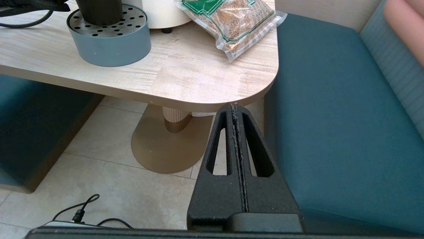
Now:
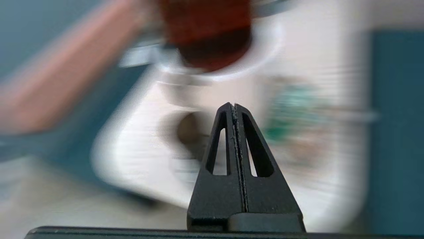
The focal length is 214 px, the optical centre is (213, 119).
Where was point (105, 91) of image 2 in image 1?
out of view
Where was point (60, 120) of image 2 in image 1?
out of view
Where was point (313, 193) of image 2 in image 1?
[237, 69]
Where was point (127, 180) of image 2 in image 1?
out of view
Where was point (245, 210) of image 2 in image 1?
on the gripper
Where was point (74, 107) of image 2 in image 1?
out of view
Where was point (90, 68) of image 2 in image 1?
out of view
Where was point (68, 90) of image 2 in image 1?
out of view
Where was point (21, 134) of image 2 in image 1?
out of view
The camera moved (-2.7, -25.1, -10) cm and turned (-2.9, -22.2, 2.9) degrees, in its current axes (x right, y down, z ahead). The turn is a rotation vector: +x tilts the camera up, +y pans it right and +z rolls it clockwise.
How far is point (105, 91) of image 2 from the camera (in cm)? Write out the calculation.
Same point in image 1: out of view, so can't triangulate
Depth ~ 130.4 cm
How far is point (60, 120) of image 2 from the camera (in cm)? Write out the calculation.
Same point in image 1: out of view, so can't triangulate
Depth ~ 108.0 cm
